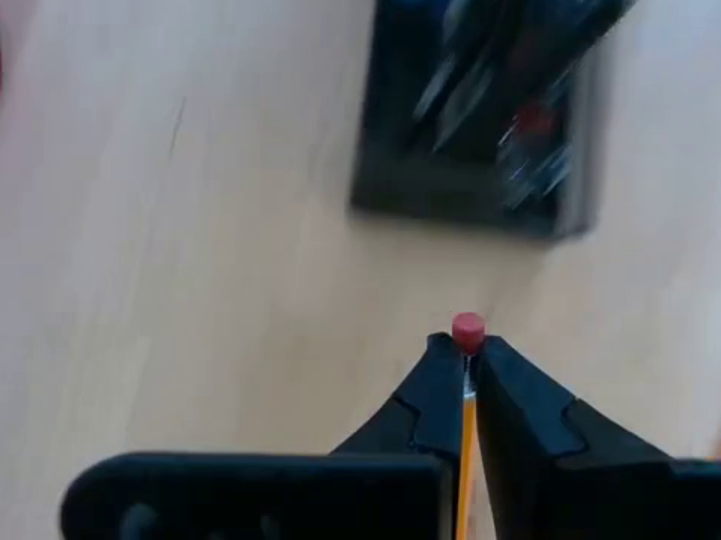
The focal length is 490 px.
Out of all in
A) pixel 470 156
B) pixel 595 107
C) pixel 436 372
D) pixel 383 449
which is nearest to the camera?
pixel 383 449

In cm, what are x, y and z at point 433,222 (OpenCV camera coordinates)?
(3.6, -2.3, 23.8)

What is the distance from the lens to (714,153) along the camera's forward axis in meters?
0.250

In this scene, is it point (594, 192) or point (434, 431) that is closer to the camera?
point (434, 431)

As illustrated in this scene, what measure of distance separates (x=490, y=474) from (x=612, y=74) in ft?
0.822

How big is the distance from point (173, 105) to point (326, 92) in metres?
0.072

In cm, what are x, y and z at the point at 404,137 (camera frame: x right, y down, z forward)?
(2.1, -6.1, 22.4)

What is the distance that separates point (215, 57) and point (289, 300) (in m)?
0.122

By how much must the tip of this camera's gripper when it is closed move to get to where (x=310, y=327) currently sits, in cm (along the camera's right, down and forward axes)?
(-4.4, 0.7, 12.5)

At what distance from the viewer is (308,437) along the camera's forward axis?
22.9 centimetres

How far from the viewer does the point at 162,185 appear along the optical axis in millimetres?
235

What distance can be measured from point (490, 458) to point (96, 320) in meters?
0.208

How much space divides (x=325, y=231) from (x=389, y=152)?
0.159ft

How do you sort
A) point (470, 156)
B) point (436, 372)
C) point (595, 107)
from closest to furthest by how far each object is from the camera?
point (436, 372) < point (470, 156) < point (595, 107)

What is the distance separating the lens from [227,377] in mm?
231

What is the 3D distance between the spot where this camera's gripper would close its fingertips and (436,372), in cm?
2.6

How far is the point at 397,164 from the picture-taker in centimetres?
22.5

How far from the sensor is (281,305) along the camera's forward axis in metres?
0.234

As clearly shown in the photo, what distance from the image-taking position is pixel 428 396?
0.073m

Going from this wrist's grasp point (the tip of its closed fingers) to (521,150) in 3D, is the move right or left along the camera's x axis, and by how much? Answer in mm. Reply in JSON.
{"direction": "right", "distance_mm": 55}

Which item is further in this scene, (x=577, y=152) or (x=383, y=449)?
(x=577, y=152)

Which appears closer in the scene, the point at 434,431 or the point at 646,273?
the point at 434,431

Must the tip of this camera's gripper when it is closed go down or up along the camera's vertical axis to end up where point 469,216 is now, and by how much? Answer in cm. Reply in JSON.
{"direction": "up", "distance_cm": 4.6}

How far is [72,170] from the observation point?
234mm

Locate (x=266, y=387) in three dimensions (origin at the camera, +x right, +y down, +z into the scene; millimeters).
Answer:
(-43, 55, 231)

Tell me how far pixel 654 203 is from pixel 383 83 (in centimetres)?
15.6

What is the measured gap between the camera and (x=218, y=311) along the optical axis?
0.763 feet
